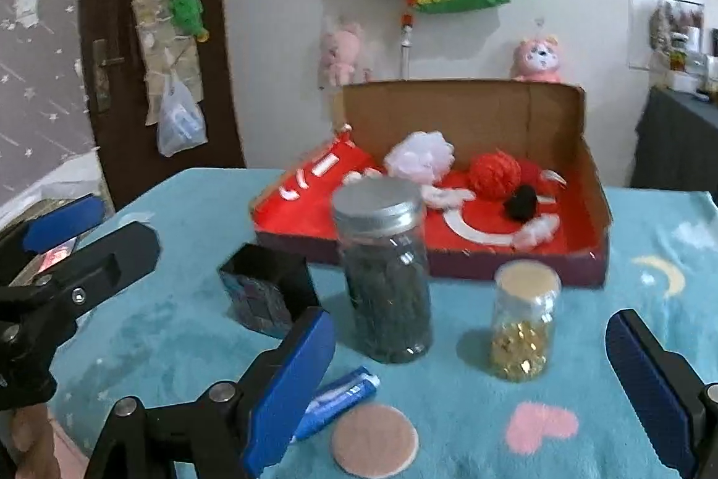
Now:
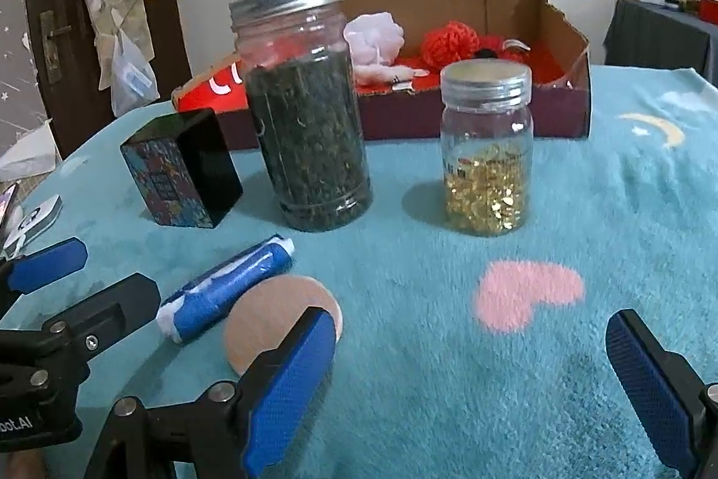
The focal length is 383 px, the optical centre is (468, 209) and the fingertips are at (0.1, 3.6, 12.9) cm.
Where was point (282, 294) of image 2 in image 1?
[376, 420]
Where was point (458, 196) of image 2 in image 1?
[498, 351]
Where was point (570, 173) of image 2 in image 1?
[584, 326]
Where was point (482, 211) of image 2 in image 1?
[514, 367]
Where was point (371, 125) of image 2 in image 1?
[430, 268]
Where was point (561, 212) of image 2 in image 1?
[572, 363]
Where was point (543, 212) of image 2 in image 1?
[559, 363]
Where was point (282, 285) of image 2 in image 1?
[375, 414]
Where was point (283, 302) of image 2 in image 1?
[378, 425]
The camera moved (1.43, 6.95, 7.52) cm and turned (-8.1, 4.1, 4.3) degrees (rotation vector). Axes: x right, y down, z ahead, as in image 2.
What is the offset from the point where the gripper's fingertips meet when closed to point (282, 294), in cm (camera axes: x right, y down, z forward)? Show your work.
In image 1: (376, 420)
Lens distortion: too large to triangulate
Depth by eye ≈ 14.6 cm
Right of the camera ≈ -7.9 cm
Down from the camera ≈ 3.6 cm
From the fingertips = (right, down, depth) − fingertips = (-7.9, 3.6, 14.6) − (0.1, 3.6, 12.9) = (-8.0, 0.0, 1.7) cm
Is that point where the fingertips would close? no
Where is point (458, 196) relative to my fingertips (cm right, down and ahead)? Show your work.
In image 1: (498, 351)
Lens distortion: too large to triangulate
Depth by eye ≈ 18.5 cm
Right of the camera = (x − centre x) × depth / focal length = (458 − 468) × 18.5 / 383 = -0.5 cm
Down from the camera = (y − centre y) × depth / focal length = (196 − 209) × 18.5 / 383 = -0.6 cm
From the fingertips = (right, down, depth) − fingertips = (-0.5, -0.6, 18.5) − (0.1, 3.6, 12.9) = (-0.6, -4.2, 5.6) cm
Is that point where the fingertips would close? no
